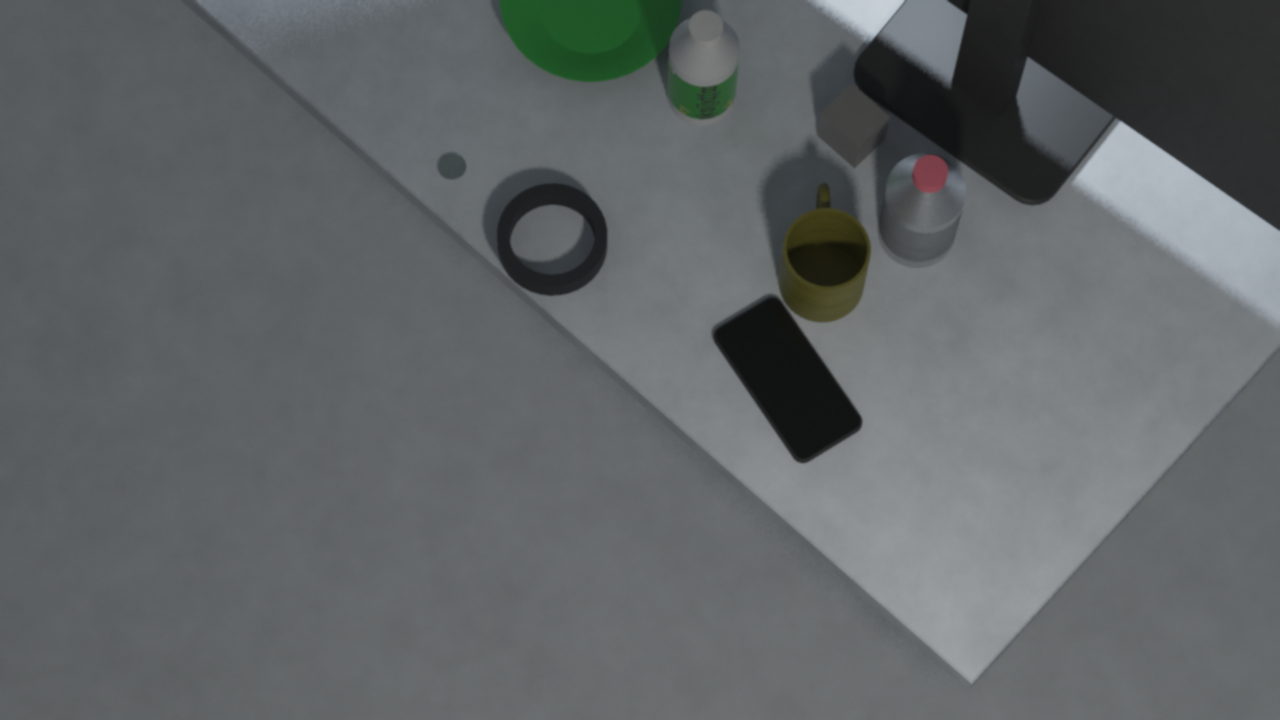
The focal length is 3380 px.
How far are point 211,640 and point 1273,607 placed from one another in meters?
1.132

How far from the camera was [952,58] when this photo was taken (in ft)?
10.105

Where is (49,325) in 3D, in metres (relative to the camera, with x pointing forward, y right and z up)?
(3.703, -0.647, 0.038)

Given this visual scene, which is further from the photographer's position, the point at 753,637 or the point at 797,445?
the point at 753,637

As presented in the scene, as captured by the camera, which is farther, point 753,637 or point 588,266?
point 753,637

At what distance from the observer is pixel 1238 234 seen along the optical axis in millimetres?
3036

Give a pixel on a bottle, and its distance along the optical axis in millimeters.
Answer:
(921, 210), 2921 millimeters

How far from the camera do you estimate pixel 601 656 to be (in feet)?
11.759

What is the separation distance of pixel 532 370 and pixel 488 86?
0.666 meters

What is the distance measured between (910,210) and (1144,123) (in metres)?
0.220

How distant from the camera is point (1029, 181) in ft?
9.975

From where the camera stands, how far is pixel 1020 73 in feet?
9.870

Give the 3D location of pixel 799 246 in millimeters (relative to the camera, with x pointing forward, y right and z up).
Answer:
(3014, 142, 101)

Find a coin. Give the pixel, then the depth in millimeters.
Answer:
(452, 166), 3049 millimeters

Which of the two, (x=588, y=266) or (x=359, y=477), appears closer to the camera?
(x=588, y=266)

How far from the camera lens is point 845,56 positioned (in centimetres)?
309.1

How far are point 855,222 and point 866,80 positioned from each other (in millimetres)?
184

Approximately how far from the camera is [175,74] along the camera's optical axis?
3804mm

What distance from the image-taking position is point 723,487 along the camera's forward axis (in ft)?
11.968
